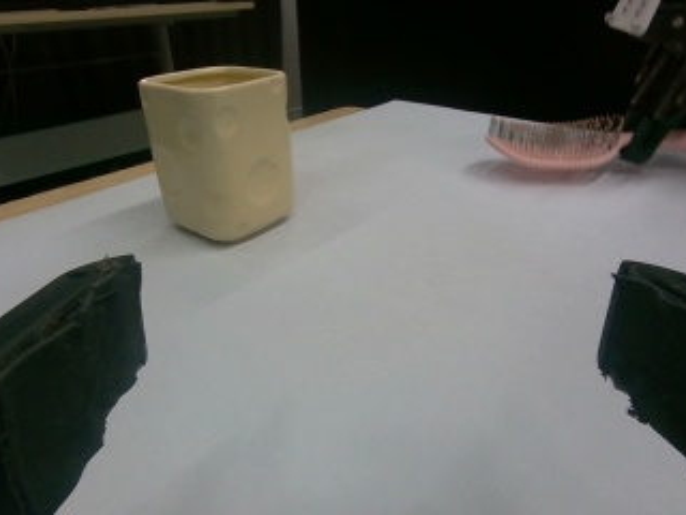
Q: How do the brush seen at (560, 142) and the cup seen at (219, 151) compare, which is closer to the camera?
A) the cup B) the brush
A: A
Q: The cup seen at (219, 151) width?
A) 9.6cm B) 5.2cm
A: A
